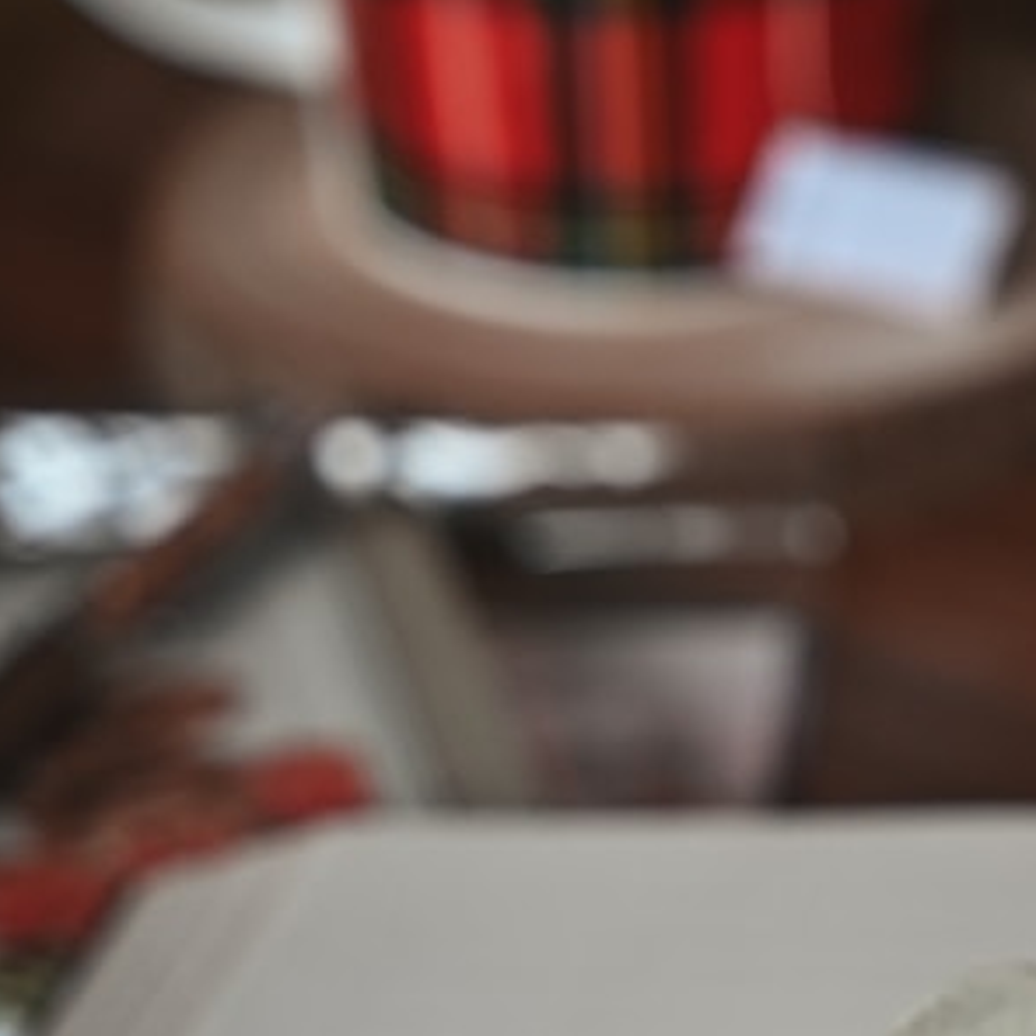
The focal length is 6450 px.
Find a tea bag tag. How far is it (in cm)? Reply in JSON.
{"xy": [873, 222], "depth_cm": 81.1}
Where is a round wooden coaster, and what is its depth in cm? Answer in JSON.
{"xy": [677, 344], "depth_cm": 80.6}
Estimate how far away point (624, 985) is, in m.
0.676
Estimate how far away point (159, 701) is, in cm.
75.0
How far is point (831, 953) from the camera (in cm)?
67.7
